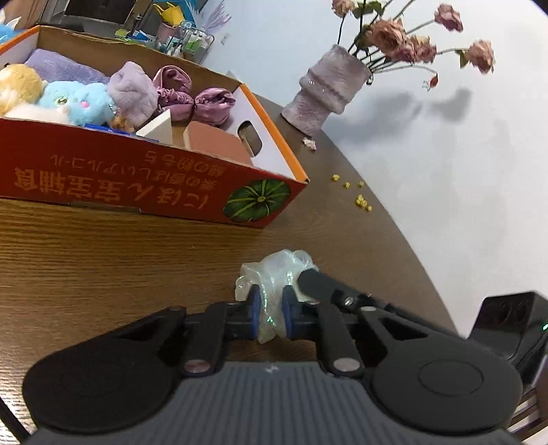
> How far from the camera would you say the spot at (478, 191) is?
roughly 46.2 centimeters
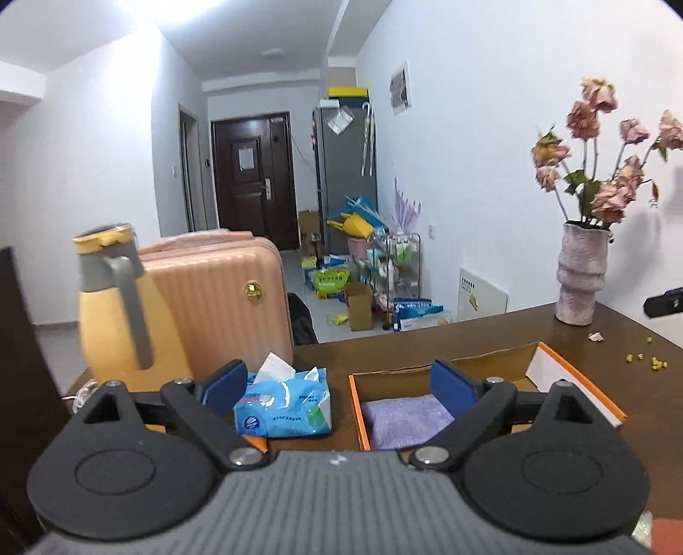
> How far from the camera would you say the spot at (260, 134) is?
roughly 405.4 centimeters
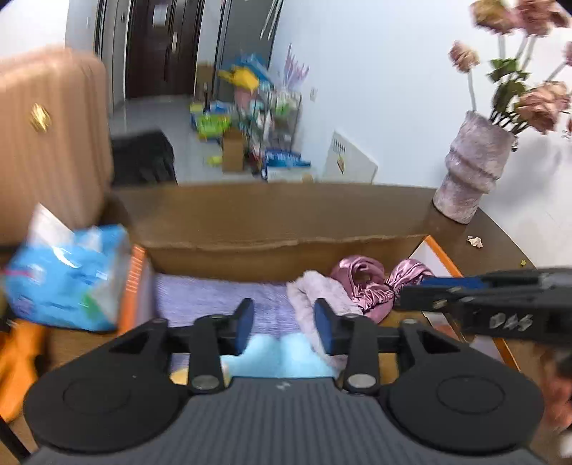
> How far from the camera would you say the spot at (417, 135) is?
roughly 83.9 centimeters
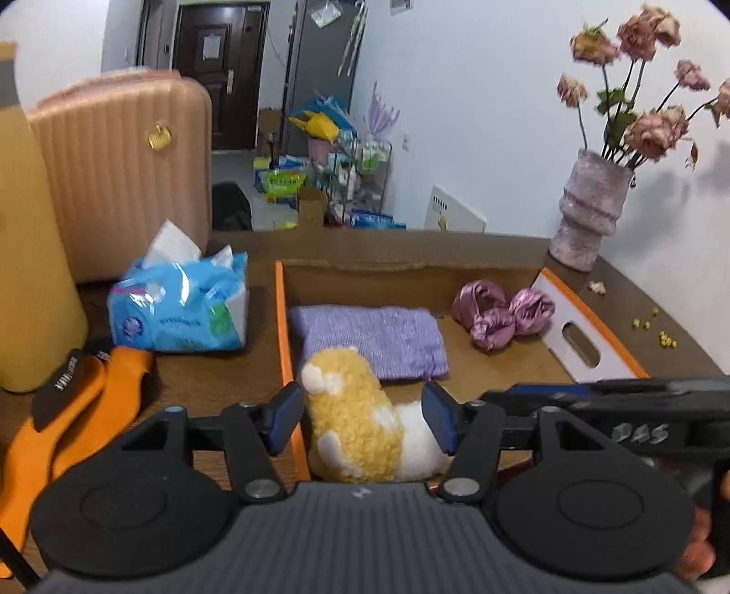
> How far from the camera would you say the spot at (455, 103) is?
roughly 124.8 centimeters
